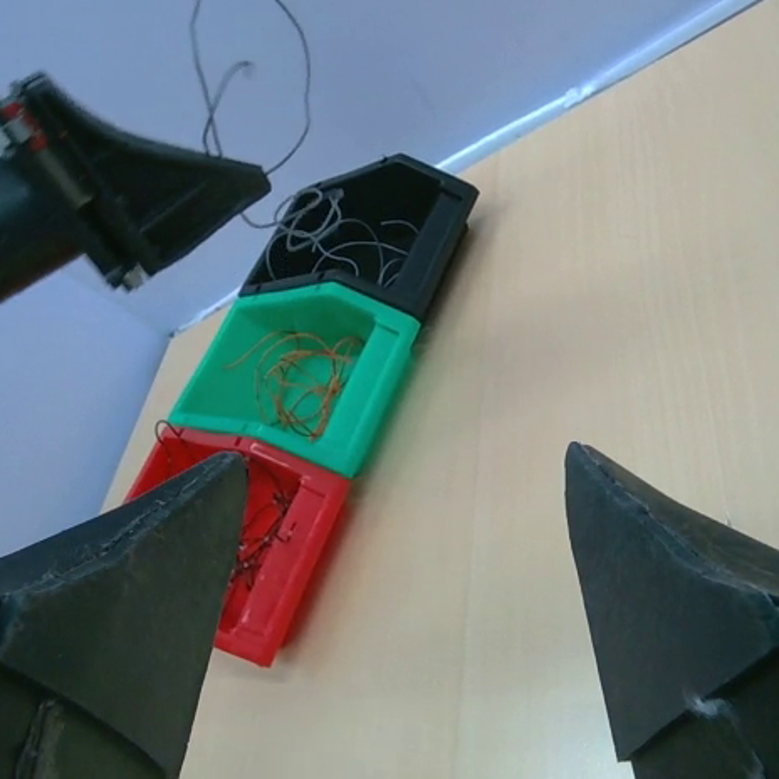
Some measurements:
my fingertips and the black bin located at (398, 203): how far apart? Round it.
43 centimeters.
